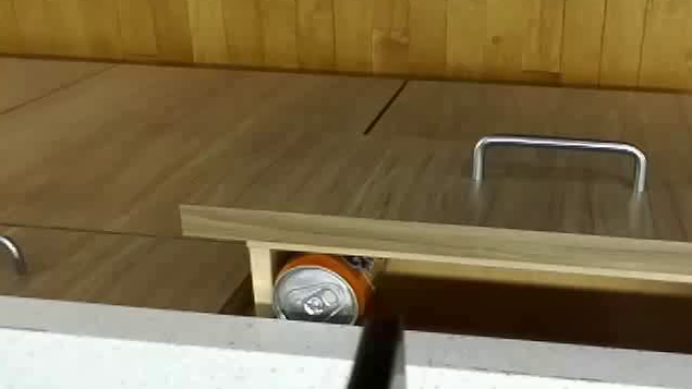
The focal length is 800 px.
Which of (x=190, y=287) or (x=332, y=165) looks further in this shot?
(x=190, y=287)

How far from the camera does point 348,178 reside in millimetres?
511

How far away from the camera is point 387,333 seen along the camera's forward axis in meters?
0.148

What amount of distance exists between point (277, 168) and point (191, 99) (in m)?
0.580

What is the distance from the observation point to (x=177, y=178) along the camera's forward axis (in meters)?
0.801

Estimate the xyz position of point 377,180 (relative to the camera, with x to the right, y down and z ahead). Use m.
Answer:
(0.021, -0.009, 0.510)

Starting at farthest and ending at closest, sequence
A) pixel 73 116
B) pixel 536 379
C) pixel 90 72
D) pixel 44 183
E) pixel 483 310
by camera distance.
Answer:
pixel 90 72 > pixel 73 116 > pixel 44 183 > pixel 483 310 > pixel 536 379

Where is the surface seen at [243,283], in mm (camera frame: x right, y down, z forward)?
(-73, 66, 593)

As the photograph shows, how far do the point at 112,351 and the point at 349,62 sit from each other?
85.1cm

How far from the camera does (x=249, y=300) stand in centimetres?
59.1

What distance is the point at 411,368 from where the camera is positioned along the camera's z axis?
42.6 cm

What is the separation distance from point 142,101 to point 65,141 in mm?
171

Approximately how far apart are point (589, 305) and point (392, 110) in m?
0.519

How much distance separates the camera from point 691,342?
1.577ft

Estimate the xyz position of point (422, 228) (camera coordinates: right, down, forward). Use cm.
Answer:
(4.3, 1.9, 44.6)

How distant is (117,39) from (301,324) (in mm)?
994

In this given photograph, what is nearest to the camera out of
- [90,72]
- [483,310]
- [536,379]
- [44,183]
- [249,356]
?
[536,379]

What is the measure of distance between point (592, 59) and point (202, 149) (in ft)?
1.955

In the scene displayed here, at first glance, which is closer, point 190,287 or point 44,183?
point 190,287

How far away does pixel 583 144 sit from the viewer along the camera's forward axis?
482mm

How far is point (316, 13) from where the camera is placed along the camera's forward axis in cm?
124.7

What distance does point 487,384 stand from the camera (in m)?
0.418

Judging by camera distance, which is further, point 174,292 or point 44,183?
point 44,183
